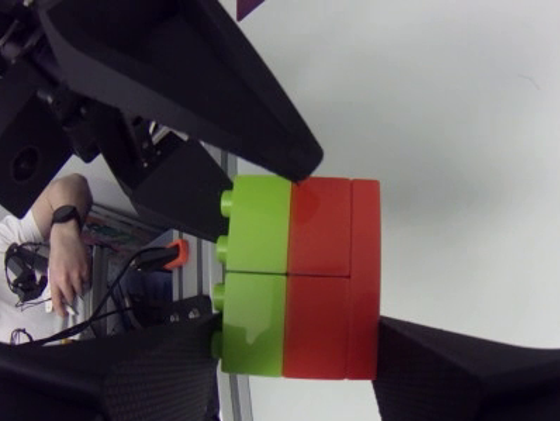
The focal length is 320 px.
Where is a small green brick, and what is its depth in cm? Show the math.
Position in the image: (255, 290)
Endpoints: (222, 322), (283, 325)
Size in pixels = √((283 - 222)² + (325 - 322)²) = 61 px
True size ≈ 2.1 cm
Depth = focal length × true size / size in pixels = 320 × 2.1 / 61 = 11.0 cm
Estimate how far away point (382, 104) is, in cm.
25.6
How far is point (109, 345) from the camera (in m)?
0.066
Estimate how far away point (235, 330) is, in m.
0.108
